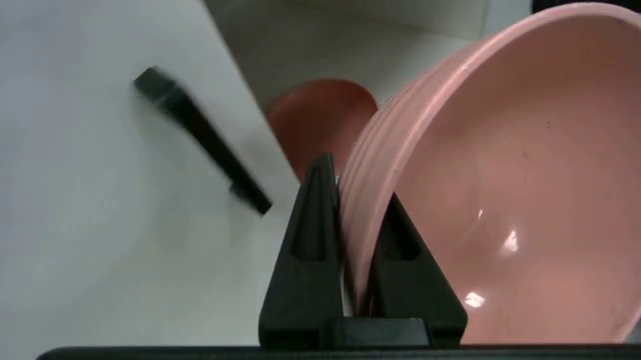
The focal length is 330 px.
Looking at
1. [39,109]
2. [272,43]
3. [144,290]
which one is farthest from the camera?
[272,43]

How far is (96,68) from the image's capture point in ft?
0.395

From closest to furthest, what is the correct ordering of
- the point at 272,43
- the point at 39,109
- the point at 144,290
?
the point at 39,109
the point at 144,290
the point at 272,43

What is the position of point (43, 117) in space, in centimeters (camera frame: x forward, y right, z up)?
(11.4, -9.7, 2.4)

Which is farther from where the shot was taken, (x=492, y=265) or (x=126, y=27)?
(x=492, y=265)

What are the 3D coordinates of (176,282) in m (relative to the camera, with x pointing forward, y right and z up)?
(0.195, -0.086, -0.057)

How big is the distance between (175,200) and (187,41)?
0.078 m

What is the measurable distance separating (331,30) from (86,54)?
527mm

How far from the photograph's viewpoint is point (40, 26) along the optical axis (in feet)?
0.343

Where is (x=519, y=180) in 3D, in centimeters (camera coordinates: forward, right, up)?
(16.1, 9.7, 0.3)

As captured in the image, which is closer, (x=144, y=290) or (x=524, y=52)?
(x=524, y=52)

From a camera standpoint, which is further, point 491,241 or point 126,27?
point 491,241

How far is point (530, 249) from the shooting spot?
165 mm

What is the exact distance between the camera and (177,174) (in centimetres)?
16.6

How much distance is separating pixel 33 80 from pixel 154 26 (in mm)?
46

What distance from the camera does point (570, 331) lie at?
14.7 cm

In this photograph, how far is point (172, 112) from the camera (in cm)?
13.6

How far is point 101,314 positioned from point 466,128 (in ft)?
0.648

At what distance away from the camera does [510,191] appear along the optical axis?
163mm

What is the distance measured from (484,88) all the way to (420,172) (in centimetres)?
4.3

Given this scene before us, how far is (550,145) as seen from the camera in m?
0.151

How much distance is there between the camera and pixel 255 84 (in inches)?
22.24

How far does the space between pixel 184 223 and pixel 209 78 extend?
7.9 cm
